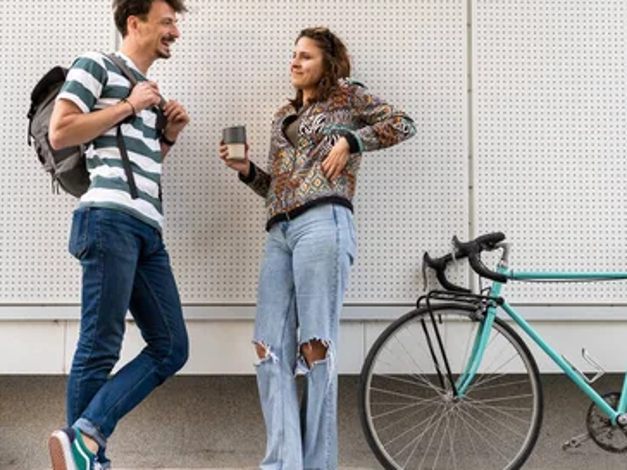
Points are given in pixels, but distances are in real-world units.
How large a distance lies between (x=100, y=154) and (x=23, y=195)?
0.91m

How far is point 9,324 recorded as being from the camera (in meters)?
3.63

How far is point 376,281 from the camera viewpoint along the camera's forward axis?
3.52m

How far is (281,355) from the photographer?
3138 millimetres

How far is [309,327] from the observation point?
120 inches

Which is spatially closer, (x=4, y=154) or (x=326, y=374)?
(x=326, y=374)

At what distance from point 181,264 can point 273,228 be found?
596mm

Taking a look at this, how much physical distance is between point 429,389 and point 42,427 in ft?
6.03

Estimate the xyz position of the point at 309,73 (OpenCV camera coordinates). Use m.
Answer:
(-0.02, -0.67, 3.18)

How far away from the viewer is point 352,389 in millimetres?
3661

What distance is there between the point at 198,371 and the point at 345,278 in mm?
885

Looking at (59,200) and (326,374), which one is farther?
(59,200)

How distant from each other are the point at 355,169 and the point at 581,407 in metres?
1.59

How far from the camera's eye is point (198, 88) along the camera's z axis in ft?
11.9

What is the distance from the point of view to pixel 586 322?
11.2ft

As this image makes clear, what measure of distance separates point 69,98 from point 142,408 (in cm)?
158

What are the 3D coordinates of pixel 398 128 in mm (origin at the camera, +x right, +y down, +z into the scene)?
(352, -440, 3124)

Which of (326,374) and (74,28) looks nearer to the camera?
(326,374)

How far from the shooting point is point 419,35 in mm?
3563

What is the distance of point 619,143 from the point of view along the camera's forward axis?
350 cm

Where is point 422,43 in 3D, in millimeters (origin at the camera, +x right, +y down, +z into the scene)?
(517, -903, 3559)
